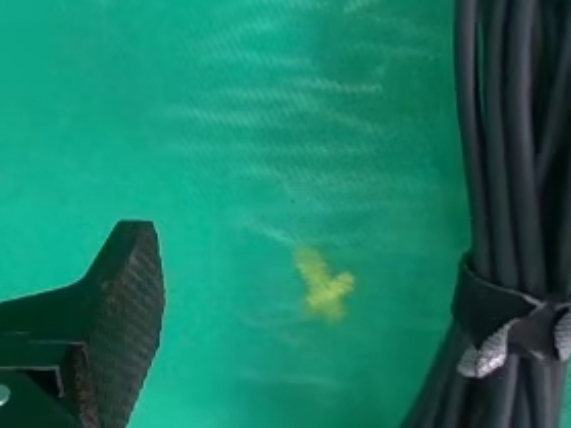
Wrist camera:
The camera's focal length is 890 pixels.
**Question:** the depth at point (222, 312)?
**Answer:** approximately 0.196 metres

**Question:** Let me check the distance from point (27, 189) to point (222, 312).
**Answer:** approximately 0.049 metres

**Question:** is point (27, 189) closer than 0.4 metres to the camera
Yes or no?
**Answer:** yes

